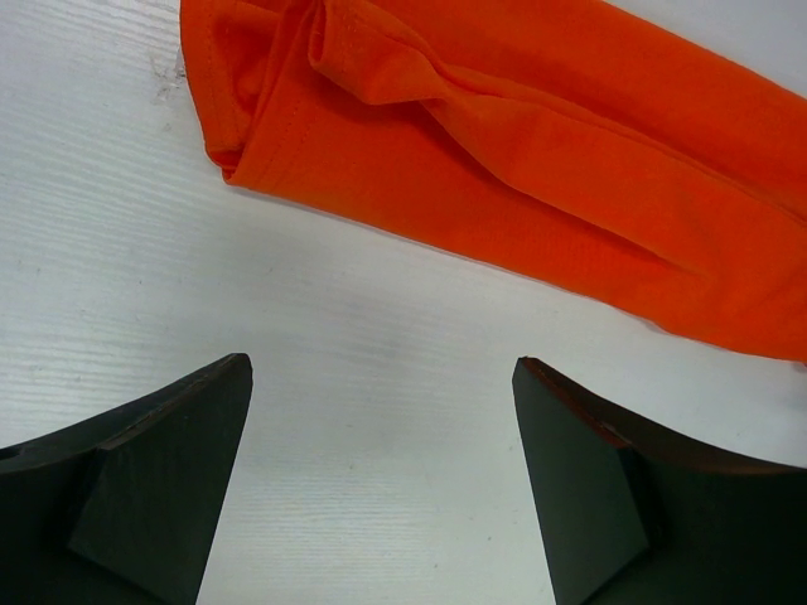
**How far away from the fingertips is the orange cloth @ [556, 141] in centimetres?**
13.0 cm.

